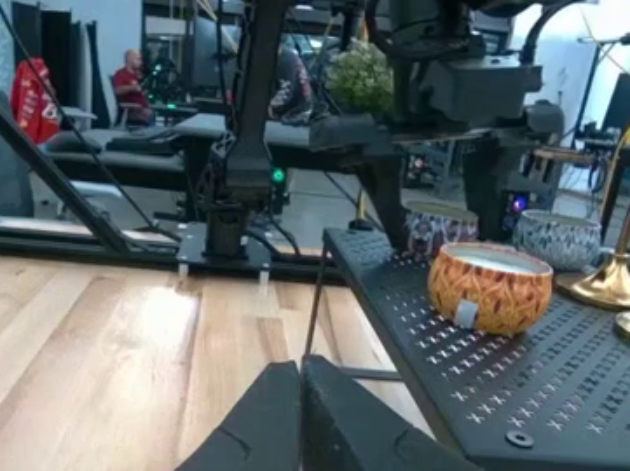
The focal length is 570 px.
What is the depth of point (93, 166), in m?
1.228
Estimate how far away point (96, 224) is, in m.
0.755
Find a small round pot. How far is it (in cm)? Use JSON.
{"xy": [487, 279], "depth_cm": 29.0}
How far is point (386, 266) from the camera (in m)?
0.395
